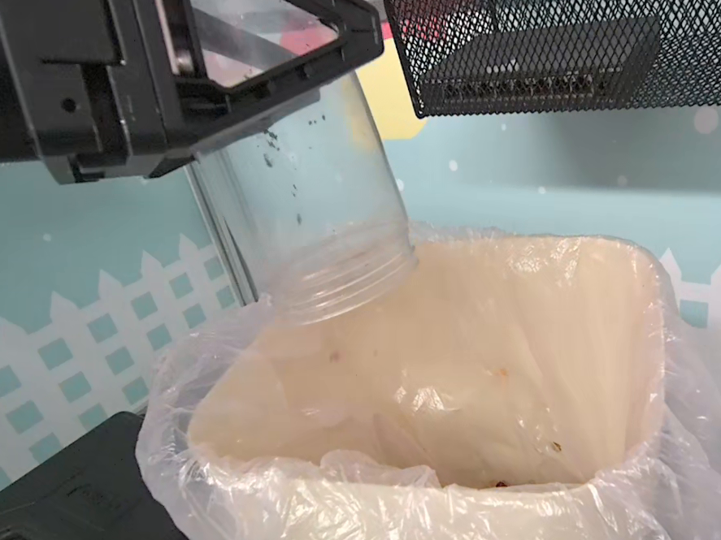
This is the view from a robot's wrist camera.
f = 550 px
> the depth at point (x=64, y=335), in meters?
About 0.844 meters.
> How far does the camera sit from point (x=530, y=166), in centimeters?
About 59.9 centimeters.
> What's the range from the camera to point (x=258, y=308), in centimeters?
About 33.1 centimeters.
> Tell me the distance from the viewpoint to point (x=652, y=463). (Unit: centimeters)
About 15.7 centimeters.
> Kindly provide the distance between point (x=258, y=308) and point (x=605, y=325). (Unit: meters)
About 0.210 meters.
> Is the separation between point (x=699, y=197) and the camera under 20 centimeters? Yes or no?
No.
